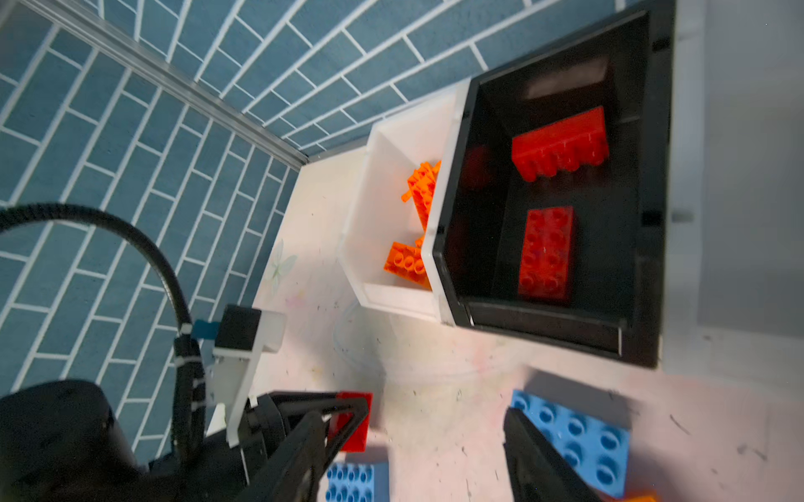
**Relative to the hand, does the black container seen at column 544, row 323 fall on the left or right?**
Right

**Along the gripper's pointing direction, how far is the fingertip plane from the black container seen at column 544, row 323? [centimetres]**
8 cm

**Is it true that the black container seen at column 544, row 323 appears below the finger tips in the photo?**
No

